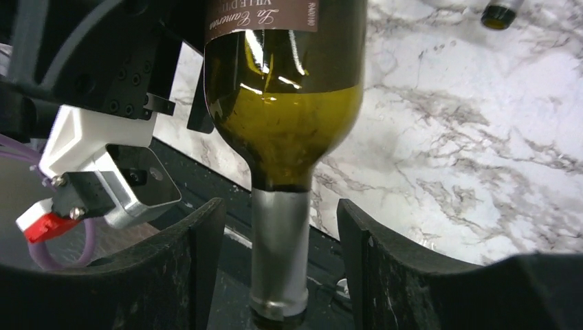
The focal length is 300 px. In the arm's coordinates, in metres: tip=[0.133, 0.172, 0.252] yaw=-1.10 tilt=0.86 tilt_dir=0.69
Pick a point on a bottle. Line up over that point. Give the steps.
Bottle: at (504, 16)
Where the gripper would land: (282, 204)
Offset right in the picture ≈ 0.166 m
Offset up in the picture ≈ 0.154 m
Picture right, in the arm's axes = (cos(yaw), sin(yaw)) = (cos(-1.10), sin(-1.10)) = (0.454, -0.891)
Picture up, in the arm's axes = (-sin(yaw), cos(yaw)) = (0.891, 0.454)
Move = offset right × picture right + offset up × picture up = 0.166 × (0.454, -0.891) + 0.154 × (0.891, 0.454) = (0.213, -0.078) m
New position = tip + move = (0.133, 0.172) + (0.213, -0.078) = (0.346, 0.094) m
Distance to move = √(0.213² + (-0.078)²) = 0.227 m
Lined up before moving (within 0.02 m)? 0.227 ≥ 0.02, so no
